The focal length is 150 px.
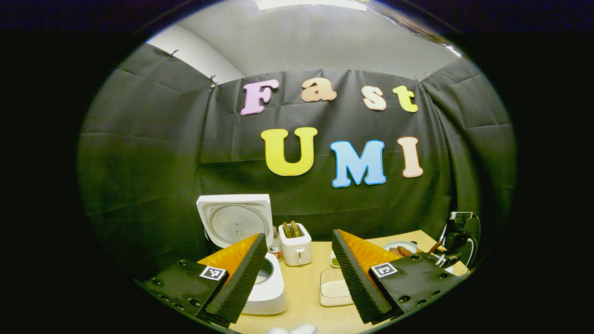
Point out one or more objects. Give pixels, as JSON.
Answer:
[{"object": "white rice cooker", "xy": [271, 292]}, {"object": "shallow white rice box", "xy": [332, 291]}]

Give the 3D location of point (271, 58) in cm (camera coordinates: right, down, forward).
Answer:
(-46.0, -227.1, 193.6)

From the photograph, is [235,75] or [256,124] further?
[235,75]

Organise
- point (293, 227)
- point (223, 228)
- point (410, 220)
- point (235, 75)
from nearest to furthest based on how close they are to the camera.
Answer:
point (223, 228) → point (293, 227) → point (410, 220) → point (235, 75)

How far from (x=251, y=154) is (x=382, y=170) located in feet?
2.887

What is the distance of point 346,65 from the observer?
1.908 meters

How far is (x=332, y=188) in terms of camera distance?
0.909m

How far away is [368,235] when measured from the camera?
866 millimetres

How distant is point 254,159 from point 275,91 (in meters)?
0.620

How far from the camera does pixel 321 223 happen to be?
2.999 ft

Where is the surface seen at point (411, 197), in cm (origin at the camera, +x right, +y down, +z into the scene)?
(81.6, 23.3, 80.1)

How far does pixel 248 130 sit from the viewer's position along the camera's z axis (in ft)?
3.192

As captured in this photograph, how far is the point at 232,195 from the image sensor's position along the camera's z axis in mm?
461

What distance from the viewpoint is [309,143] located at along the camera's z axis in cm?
92.2

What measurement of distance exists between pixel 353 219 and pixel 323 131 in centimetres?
68.8

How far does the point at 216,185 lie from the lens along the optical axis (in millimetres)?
957

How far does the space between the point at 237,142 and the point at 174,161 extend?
0.481 m

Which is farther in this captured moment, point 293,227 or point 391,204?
point 391,204
